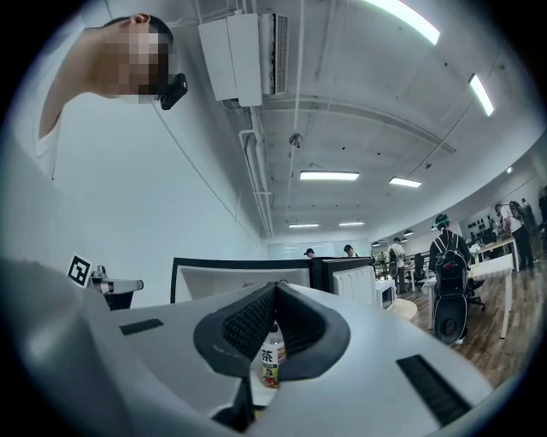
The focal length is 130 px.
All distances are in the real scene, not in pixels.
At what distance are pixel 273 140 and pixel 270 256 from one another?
4.279 metres

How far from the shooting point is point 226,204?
1964mm

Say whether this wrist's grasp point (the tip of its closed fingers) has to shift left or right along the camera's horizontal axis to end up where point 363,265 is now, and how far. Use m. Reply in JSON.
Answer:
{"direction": "right", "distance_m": 0.346}

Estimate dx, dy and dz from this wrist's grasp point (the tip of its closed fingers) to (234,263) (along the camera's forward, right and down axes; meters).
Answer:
(0.207, -0.096, 0.063)

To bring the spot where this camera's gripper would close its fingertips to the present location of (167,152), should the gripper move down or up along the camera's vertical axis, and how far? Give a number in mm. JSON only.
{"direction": "up", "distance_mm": 555}

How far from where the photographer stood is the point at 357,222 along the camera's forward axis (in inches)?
202.90

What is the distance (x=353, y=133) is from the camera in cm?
211.9

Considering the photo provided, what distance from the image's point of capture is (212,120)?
1378mm

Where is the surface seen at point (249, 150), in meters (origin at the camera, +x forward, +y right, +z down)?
(1.678, -0.360, -0.954)

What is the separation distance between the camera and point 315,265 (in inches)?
10.43

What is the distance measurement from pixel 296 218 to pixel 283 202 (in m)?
1.164

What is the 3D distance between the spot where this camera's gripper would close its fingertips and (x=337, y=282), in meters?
0.226

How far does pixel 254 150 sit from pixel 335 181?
2.861 metres

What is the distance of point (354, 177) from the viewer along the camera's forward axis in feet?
7.477

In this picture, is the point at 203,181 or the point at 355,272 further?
the point at 203,181

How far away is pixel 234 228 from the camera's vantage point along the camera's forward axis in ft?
7.601

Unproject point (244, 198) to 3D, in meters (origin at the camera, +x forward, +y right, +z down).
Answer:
(2.956, -0.720, -0.464)

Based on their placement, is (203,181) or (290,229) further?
(290,229)

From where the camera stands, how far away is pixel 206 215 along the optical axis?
138.4cm

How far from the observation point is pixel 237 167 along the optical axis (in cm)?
249.8

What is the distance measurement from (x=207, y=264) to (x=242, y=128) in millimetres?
2460

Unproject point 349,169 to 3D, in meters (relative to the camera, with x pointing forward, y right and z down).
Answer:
(3.136, 2.072, -1.346)

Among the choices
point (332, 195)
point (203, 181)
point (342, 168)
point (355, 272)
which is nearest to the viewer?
point (355, 272)

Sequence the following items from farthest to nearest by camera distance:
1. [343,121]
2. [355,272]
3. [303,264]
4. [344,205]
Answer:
[344,205], [343,121], [355,272], [303,264]

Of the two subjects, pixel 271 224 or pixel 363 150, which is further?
pixel 271 224

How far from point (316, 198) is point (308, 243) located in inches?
77.07

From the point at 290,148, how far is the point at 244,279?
110.84 inches
